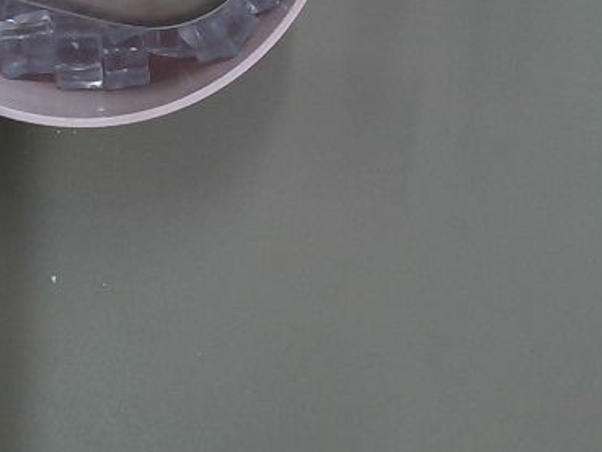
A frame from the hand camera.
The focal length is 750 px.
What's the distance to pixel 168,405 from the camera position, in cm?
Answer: 39.3cm.
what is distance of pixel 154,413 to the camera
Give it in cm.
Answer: 39.2cm.
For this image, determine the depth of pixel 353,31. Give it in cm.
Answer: 38.3cm.
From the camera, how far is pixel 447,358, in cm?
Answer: 41.8cm.
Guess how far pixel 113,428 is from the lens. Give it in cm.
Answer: 38.9cm.
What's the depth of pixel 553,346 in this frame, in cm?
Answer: 42.8cm.
